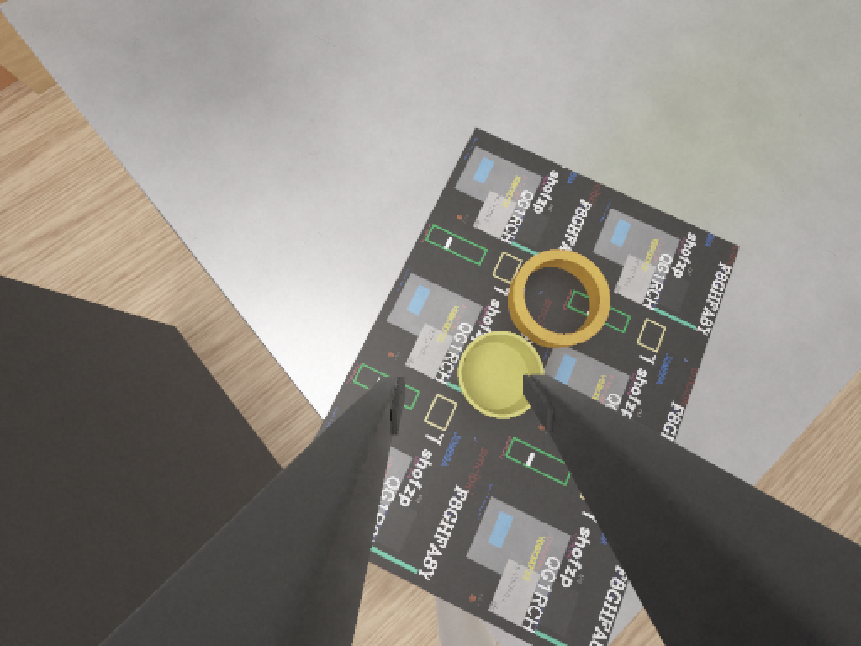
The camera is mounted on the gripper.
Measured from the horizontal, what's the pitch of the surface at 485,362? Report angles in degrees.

About 0°

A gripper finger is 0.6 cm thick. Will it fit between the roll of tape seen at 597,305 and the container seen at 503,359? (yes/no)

Yes

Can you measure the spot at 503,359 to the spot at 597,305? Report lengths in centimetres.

About 10.7 cm

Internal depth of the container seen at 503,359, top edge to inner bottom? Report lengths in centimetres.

About 2.8 cm

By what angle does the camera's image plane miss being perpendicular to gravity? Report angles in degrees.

About 11°

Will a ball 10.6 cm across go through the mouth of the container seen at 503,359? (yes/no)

No

